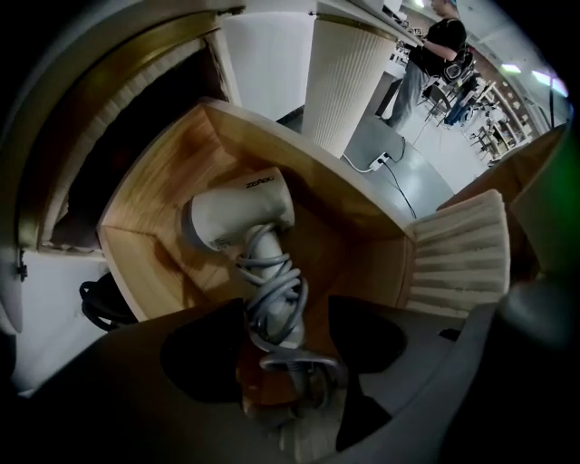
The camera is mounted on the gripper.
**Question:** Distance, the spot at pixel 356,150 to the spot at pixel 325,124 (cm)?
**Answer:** 37.6 cm

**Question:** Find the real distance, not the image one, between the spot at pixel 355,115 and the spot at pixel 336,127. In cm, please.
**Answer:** 9.1 cm

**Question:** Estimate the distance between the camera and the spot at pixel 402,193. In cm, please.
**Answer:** 66.4 cm

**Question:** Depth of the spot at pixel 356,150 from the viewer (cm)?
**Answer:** 71.1 cm

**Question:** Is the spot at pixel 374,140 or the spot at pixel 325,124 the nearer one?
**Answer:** the spot at pixel 325,124

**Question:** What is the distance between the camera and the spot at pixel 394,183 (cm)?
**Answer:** 67.4 cm

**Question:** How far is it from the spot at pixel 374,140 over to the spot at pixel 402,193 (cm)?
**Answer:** 40.9 cm

